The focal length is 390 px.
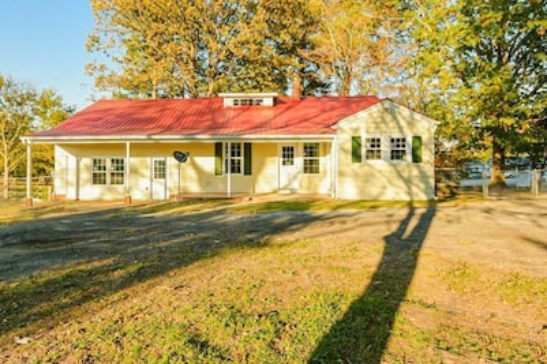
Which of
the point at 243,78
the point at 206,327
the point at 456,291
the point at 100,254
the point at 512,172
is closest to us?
the point at 206,327

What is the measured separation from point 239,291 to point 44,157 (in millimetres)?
29179

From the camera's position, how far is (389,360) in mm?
3081

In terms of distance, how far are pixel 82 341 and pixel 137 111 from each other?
1704cm

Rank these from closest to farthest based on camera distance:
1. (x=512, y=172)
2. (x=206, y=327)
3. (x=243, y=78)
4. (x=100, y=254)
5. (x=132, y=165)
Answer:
(x=206, y=327), (x=100, y=254), (x=132, y=165), (x=512, y=172), (x=243, y=78)

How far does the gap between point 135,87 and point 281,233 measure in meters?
21.7

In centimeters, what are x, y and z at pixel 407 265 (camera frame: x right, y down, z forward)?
(192, 120, 595)

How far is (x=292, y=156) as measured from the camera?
17398mm

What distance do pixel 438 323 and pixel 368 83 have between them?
1007 inches

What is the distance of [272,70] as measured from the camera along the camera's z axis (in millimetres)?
26919

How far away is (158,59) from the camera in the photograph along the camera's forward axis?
26035 millimetres

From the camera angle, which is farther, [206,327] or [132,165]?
[132,165]

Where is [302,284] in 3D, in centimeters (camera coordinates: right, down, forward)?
(33, 125, 490)

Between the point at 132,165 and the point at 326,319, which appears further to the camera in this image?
the point at 132,165

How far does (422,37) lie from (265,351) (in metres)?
18.5

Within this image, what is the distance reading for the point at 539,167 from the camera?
22115 mm

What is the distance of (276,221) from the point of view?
10.5 metres

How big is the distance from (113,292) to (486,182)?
690 inches

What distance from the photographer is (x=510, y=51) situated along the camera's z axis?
1898cm

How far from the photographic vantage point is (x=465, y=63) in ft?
59.6

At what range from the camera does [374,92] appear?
27.5 meters

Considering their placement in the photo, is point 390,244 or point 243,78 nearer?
point 390,244

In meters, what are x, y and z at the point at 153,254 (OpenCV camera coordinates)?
(-2.07, 1.22, 6.54)
